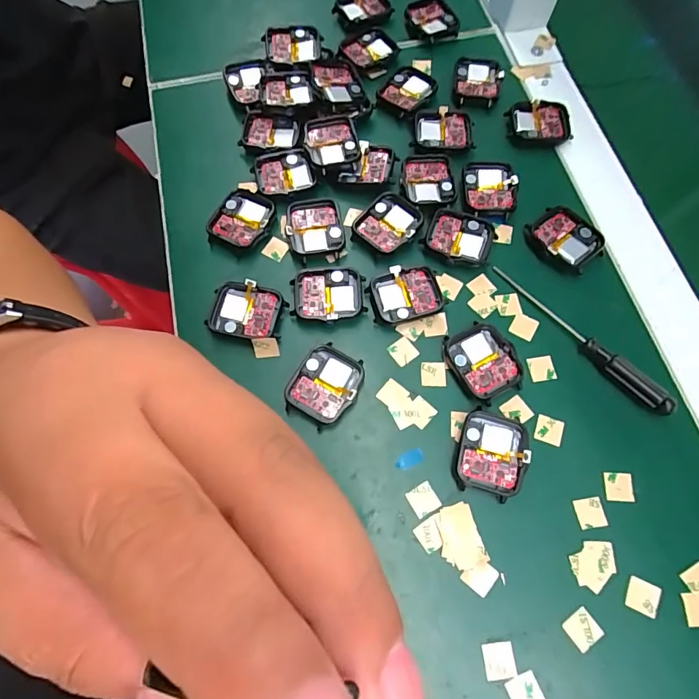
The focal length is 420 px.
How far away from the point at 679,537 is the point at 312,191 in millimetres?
307

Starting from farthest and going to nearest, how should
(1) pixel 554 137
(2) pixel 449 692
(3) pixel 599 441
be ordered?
(1) pixel 554 137
(3) pixel 599 441
(2) pixel 449 692

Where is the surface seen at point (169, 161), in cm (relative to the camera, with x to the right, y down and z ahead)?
(-14.6, -15.4, 34.7)

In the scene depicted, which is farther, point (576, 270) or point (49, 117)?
point (49, 117)

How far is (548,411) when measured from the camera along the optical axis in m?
0.257

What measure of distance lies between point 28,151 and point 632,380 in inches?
26.87

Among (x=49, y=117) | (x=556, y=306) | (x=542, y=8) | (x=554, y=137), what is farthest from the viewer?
(x=49, y=117)

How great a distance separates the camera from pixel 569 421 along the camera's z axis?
0.256 m

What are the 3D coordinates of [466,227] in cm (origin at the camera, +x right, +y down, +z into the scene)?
(8.1, -8.4, 29.4)

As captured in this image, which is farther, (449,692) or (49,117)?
(49,117)

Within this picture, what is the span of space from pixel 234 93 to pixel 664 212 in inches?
30.18

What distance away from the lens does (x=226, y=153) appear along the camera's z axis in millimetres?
335

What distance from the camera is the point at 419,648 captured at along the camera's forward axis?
8.57 inches

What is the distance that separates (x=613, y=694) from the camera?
209 mm

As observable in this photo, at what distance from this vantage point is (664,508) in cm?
23.8

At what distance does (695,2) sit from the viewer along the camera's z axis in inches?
39.87

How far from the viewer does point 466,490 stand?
0.241 m

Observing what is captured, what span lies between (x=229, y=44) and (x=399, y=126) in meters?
0.190

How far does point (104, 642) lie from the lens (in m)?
0.094

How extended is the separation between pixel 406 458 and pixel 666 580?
0.492 ft

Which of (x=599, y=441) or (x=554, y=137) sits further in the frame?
(x=554, y=137)

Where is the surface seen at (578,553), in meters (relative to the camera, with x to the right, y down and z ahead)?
(0.124, 0.111, 0.230)

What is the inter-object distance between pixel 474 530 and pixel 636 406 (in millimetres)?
125
